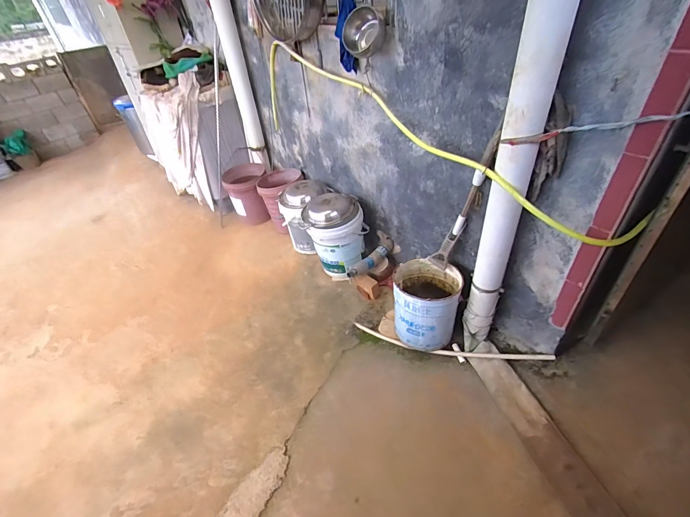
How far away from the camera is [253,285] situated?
2.063 metres

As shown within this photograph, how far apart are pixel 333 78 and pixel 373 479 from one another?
1703 millimetres

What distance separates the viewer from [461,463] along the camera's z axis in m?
1.246

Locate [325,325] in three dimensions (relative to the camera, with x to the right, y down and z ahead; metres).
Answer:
(-0.101, 0.357, 1.801)

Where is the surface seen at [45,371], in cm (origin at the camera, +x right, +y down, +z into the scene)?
(-159.0, 60.0, 181.3)

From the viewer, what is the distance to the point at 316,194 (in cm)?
203.7

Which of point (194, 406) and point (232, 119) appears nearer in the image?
point (194, 406)

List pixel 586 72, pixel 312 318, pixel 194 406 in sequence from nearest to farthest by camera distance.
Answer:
pixel 586 72
pixel 194 406
pixel 312 318

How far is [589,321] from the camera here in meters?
1.528

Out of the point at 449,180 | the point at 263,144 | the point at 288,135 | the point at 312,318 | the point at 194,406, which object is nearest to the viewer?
the point at 449,180

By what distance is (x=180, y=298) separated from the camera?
6.828ft

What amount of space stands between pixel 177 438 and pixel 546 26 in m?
1.891

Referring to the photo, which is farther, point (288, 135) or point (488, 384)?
point (288, 135)

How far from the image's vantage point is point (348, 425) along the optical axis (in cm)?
139.8

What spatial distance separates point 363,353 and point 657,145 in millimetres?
1292

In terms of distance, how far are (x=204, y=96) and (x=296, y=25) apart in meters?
0.874

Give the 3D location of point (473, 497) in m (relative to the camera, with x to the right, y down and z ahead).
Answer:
(0.444, 0.828, 1.178)

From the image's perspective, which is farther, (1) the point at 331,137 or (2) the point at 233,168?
(2) the point at 233,168

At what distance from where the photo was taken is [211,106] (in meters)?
2.210

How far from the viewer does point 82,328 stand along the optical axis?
6.667ft

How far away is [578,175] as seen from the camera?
3.386ft

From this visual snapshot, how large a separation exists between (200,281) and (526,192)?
1897mm

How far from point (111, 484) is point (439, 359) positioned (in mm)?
1462
